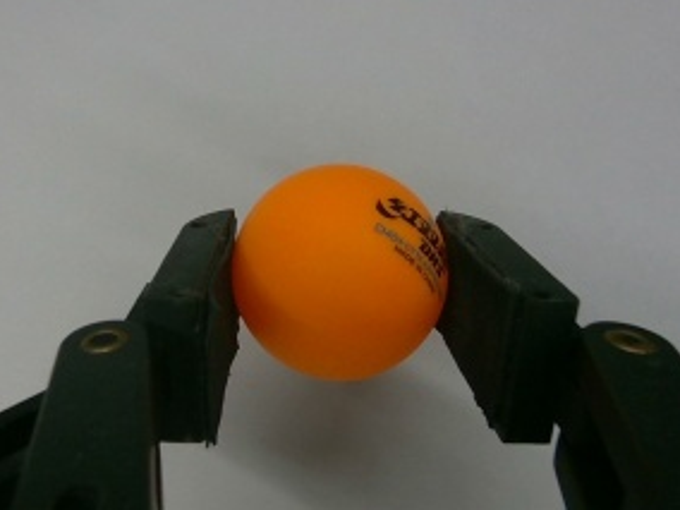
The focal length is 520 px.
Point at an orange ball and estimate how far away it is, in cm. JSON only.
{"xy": [338, 264], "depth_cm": 7.8}
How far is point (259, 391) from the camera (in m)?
0.13
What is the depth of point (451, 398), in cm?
13.3
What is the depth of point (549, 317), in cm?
7.1
